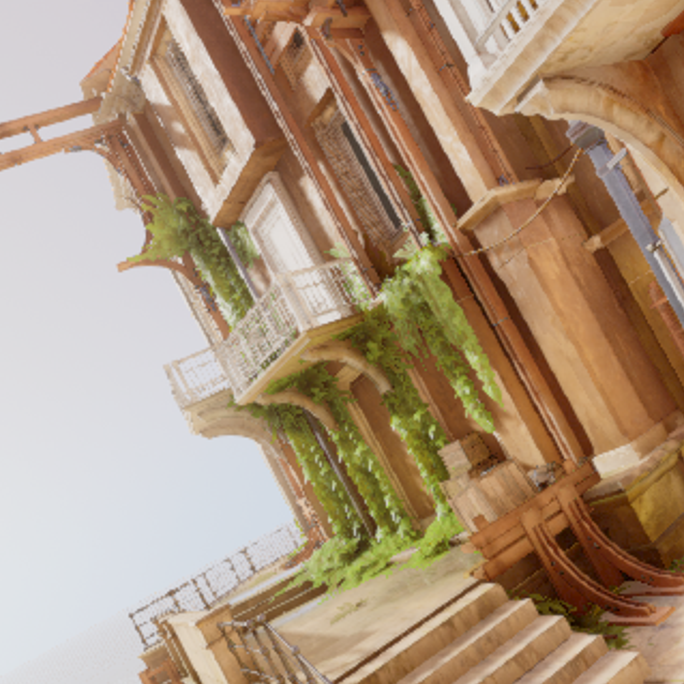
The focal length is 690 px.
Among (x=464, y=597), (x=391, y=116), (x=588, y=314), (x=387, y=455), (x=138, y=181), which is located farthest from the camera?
(x=138, y=181)

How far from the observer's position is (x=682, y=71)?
4070 millimetres

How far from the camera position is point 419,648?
7.37 m

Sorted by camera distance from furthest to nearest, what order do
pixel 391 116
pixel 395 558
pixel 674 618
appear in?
pixel 395 558, pixel 391 116, pixel 674 618

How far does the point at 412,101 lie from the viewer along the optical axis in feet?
37.6

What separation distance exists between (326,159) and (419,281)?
11.6ft

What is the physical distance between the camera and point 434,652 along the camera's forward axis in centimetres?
741

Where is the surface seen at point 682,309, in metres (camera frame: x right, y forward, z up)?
(2.47, 4.76, 0.23)

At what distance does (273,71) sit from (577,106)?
11.0 metres

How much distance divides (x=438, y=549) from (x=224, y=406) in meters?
7.08

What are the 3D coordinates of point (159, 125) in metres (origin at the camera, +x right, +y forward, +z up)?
(-4.27, 18.01, 5.10)

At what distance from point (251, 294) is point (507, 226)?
7805mm

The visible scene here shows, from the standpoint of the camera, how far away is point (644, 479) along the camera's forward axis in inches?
349

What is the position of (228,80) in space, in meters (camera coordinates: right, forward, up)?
(-2.10, 14.43, 4.98)

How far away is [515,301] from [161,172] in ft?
35.7

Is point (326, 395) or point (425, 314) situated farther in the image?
point (326, 395)

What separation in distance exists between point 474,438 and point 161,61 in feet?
35.2

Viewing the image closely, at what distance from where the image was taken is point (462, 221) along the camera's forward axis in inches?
417

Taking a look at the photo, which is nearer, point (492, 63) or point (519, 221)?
point (492, 63)

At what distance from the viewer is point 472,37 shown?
3.97 meters

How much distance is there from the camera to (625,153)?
15.6 ft

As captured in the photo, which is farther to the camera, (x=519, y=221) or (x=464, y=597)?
(x=519, y=221)

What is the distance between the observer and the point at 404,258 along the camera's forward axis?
12.7 metres
